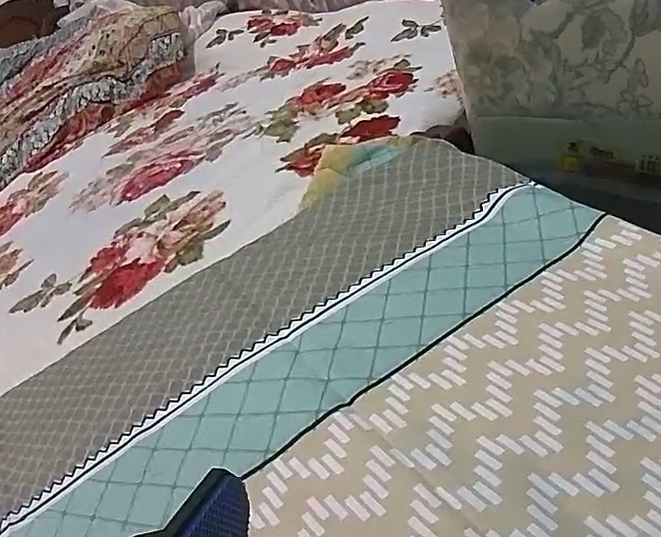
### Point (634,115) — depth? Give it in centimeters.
53.1

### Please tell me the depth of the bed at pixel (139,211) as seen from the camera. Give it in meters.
0.843

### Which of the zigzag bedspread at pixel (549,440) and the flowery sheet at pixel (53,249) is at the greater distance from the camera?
flowery sheet

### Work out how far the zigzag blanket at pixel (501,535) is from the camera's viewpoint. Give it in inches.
9.0

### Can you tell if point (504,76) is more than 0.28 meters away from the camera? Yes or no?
yes

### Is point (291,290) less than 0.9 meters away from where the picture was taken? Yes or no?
yes

